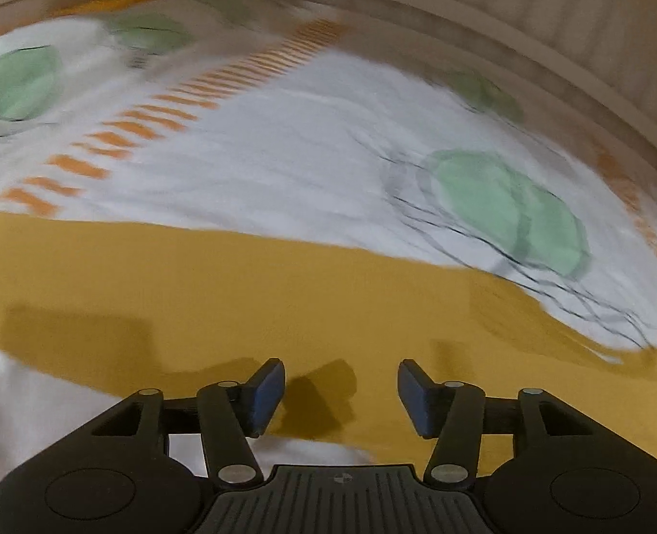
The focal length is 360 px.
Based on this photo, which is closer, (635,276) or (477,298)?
(477,298)

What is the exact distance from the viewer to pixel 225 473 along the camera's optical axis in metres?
0.06

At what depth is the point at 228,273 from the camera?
0.700 feet

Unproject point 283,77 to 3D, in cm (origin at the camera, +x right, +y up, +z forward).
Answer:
(-7.3, 30.2, 51.3)

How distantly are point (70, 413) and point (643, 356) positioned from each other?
45.4 centimetres

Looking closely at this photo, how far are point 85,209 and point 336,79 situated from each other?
48.1 centimetres

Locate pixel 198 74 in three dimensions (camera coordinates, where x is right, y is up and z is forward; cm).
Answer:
(-20.0, 29.6, 46.6)

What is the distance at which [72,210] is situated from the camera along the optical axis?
0.722 ft

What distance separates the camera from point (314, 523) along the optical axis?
4.8 centimetres

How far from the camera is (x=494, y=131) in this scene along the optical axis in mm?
593

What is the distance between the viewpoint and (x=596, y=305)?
0.29 meters

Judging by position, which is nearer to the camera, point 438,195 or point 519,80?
point 438,195

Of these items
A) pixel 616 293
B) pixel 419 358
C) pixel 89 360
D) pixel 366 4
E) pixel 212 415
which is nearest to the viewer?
pixel 212 415

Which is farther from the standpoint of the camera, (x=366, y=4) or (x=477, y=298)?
(x=366, y=4)

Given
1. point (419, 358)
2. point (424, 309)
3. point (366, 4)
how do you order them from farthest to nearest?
point (366, 4), point (424, 309), point (419, 358)

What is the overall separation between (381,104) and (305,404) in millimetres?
495

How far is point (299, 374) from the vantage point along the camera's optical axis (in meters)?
0.18

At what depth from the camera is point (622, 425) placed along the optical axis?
0.602 feet

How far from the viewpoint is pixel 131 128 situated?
321 mm

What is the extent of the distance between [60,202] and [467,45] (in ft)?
3.57

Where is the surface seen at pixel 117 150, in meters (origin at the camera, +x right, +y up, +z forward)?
(-0.201, 0.113, 0.286)

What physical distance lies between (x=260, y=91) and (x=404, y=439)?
1.511 ft

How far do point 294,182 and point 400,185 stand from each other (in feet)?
0.40
